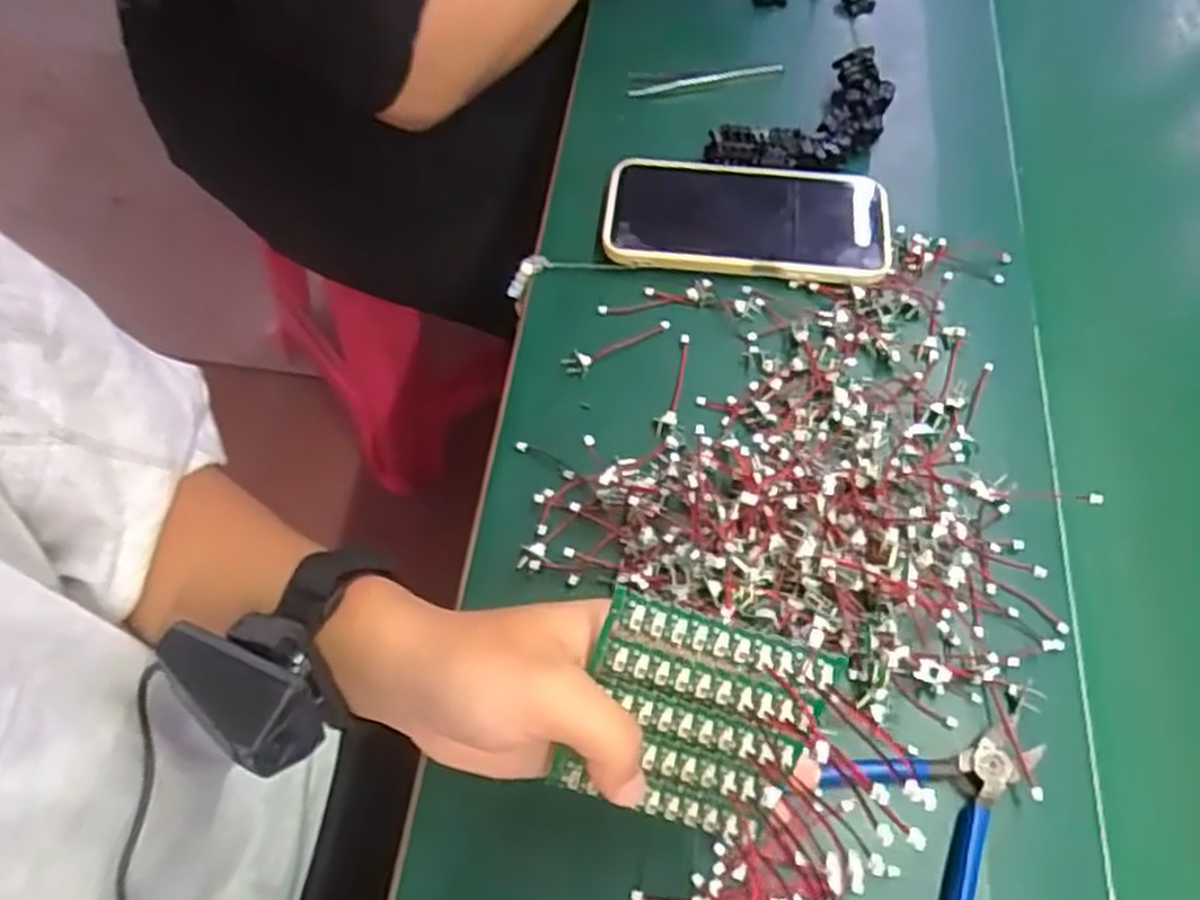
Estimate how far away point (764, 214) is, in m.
0.52
